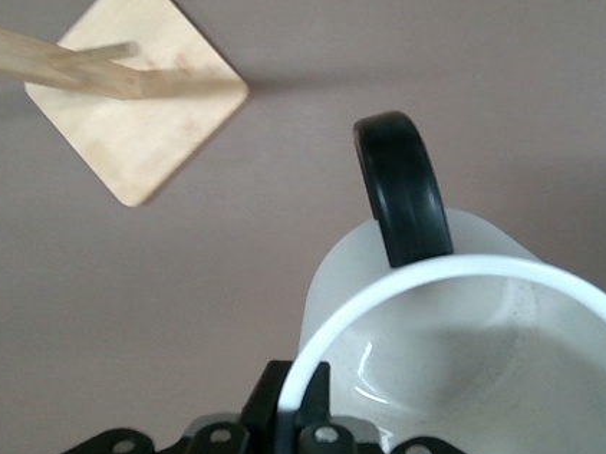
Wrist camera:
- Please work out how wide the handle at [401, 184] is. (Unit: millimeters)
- 16 mm
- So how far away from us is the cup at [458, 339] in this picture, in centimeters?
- 19.9 cm
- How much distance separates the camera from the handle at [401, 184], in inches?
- 5.1 in
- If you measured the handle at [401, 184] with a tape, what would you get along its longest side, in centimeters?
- 3.7 cm
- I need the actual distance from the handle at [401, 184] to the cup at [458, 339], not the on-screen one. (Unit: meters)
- 0.093 m
